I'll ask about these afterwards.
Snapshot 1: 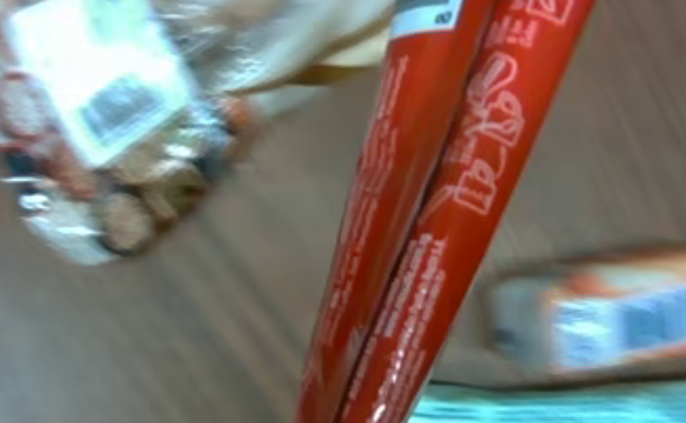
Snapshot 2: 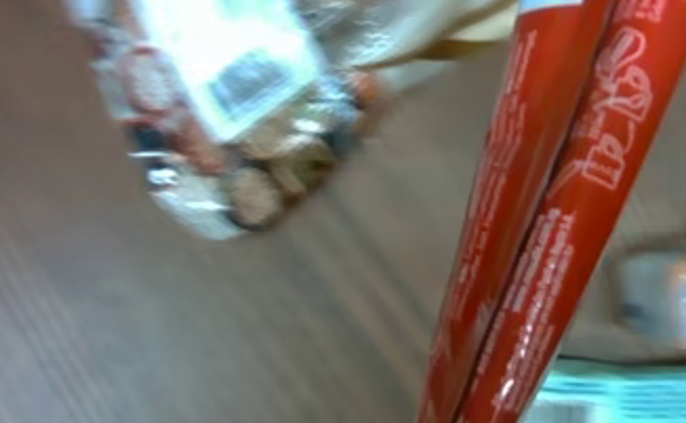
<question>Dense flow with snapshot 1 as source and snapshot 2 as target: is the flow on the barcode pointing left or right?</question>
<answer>Right.</answer>
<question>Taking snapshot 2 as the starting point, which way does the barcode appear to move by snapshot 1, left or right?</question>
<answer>Left.</answer>
